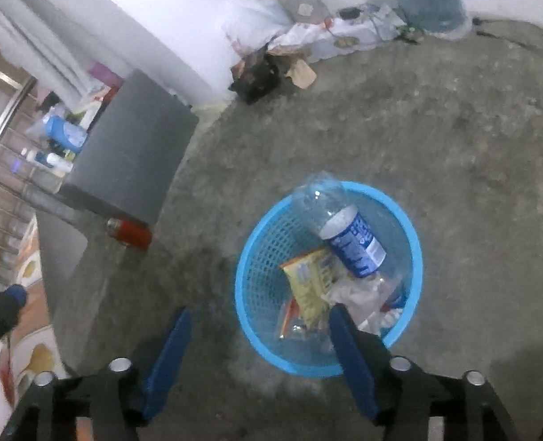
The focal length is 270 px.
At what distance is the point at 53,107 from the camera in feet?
3.456

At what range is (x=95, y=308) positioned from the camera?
3.501 ft

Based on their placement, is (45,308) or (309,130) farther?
(309,130)

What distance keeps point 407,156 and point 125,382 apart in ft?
2.123

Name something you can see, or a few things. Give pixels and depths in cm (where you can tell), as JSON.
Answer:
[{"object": "grey cabinet", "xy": [129, 151], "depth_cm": 90.2}, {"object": "blue label", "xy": [352, 240], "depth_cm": 35.3}, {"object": "yellow snack wrapper", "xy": [309, 284], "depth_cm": 37.9}, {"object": "red flask", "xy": [132, 233], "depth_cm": 88.8}, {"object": "blue mesh basket", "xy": [298, 367]}]

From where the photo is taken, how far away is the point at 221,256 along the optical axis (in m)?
0.745

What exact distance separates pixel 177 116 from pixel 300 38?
605 mm

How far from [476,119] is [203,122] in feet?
3.481

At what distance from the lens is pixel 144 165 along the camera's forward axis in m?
0.953

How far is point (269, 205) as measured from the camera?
72.5 centimetres

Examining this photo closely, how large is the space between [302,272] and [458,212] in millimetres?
347

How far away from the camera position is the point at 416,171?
1.766 feet

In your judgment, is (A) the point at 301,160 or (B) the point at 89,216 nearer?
(A) the point at 301,160

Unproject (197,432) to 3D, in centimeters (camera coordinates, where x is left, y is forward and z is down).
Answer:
(19.1, 53.4, 54.6)

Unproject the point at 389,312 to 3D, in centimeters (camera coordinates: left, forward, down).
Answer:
(-15.0, 30.9, 11.3)

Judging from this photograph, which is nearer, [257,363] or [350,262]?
[350,262]

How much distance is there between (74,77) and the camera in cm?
90.3

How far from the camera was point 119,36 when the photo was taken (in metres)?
0.839
